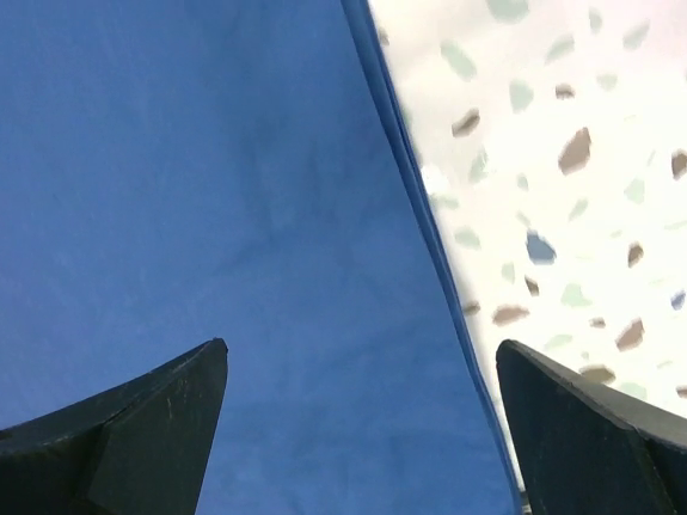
[request] The blue cloth @ (195, 170): how far in front of the fingers, along the direction the hand points? Use cm.
[reply] 12.2 centimeters.
[request] how far left or right do the fingers have to go to be in line with the blue cloth @ (195, 170)
Use cm.
[reply] Left by 8.7 centimeters.
